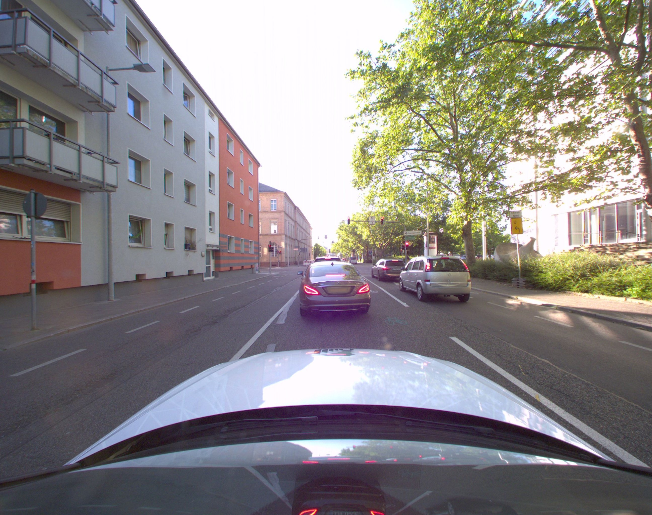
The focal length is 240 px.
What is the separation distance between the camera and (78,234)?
8265 mm

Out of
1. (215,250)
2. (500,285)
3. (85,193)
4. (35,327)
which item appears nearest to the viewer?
(35,327)

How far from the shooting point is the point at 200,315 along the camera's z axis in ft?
23.0

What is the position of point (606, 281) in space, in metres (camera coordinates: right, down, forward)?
(8.91, 0.82, 7.87)

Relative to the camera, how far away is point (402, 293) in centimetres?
1028

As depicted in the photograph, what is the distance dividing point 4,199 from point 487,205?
22.0m

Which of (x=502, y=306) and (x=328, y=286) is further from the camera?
(x=502, y=306)

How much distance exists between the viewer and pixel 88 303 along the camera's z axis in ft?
28.1

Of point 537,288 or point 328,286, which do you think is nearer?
point 328,286

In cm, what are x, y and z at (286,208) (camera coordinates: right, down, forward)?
(-852, -911, 4720)

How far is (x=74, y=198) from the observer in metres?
8.05

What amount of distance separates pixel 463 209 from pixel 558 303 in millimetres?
8653

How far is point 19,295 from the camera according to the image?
22.2ft

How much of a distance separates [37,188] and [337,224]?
65.4 meters

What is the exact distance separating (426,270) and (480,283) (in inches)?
268

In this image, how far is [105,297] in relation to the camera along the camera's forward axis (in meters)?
9.28

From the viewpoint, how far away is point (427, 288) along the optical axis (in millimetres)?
8159

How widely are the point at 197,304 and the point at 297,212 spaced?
51.5 meters

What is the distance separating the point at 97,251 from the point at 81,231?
0.88 m

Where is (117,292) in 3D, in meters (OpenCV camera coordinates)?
(-8.54, 1.46, 9.77)

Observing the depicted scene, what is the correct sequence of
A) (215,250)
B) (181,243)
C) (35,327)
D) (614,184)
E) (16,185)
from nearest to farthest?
(35,327)
(16,185)
(614,184)
(181,243)
(215,250)

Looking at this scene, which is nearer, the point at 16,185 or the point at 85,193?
the point at 16,185

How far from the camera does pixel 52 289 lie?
7.50 m
